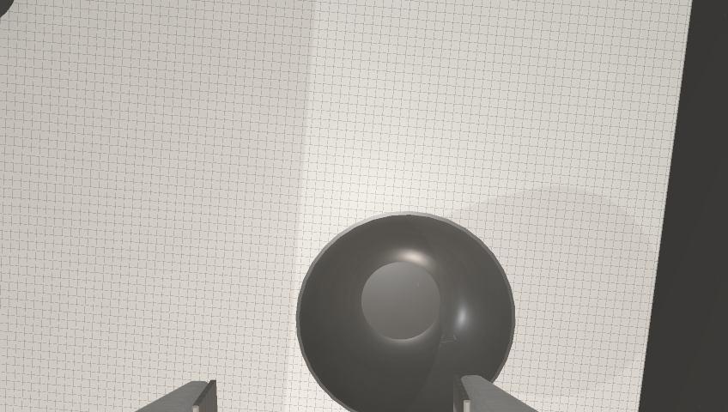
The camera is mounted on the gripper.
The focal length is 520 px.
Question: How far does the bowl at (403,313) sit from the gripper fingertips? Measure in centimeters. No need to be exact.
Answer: 36 centimeters.

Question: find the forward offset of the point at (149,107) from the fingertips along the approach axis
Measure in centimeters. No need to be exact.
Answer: 35 centimeters.

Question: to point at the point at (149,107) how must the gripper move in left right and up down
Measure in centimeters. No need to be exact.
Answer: 19 centimeters left; 12 centimeters up.

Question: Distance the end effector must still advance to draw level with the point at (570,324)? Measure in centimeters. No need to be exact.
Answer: 35 centimeters.

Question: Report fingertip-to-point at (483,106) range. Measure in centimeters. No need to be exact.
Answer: 39 centimeters.

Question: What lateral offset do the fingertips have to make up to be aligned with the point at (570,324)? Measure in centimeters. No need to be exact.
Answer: 21 centimeters right.

